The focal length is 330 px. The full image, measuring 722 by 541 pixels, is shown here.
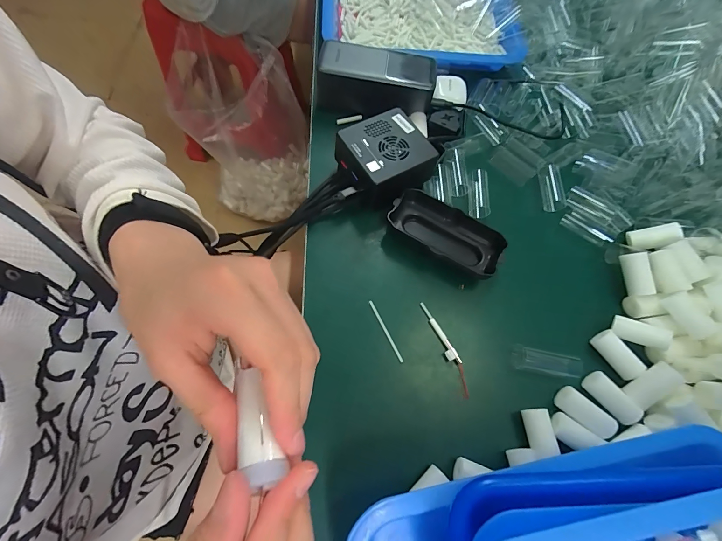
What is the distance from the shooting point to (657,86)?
16.62 inches

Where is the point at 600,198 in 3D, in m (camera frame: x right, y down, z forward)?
(0.261, -0.078, 0.355)

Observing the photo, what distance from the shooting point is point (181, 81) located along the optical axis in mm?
878

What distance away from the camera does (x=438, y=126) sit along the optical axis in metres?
0.372

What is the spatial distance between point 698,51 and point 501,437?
559 millimetres

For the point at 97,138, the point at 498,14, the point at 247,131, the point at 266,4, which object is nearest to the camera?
the point at 97,138

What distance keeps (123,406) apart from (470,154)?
0.419m

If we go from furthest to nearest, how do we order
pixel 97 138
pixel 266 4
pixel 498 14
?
pixel 266 4
pixel 498 14
pixel 97 138

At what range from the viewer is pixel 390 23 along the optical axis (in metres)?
0.436

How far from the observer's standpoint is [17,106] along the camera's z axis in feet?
0.656

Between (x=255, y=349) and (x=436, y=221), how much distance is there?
24.9 centimetres

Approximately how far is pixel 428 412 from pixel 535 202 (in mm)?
255

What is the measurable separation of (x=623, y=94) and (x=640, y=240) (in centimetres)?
22.3

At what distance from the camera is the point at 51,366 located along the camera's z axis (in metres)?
0.192

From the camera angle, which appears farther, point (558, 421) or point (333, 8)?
point (333, 8)

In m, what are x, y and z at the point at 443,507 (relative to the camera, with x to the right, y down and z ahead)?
(0.050, 0.143, 0.196)

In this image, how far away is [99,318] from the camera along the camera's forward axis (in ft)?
0.727

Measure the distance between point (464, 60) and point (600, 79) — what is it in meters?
0.182

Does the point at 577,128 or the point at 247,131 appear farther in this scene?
the point at 247,131

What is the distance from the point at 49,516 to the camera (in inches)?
7.66

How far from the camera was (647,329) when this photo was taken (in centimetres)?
28.2

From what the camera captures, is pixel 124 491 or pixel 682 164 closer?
pixel 124 491

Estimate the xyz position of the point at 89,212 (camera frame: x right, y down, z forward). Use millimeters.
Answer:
(-170, -36, 203)
